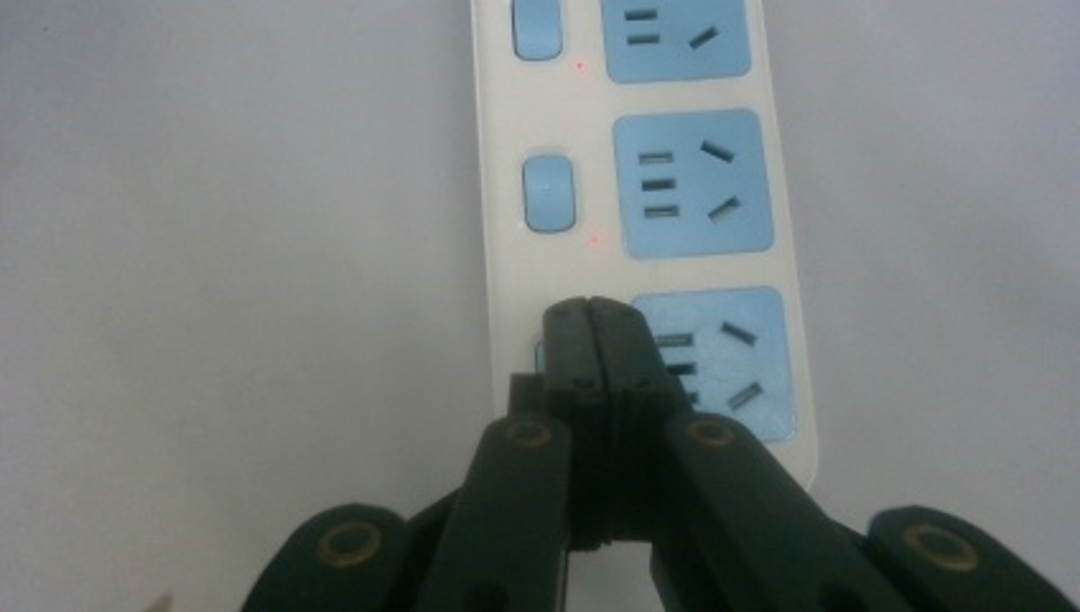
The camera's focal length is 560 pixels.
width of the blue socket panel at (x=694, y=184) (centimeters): 3.4
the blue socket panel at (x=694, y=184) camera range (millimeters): 129
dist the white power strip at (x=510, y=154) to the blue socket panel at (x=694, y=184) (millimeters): 44
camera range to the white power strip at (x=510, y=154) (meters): 0.132
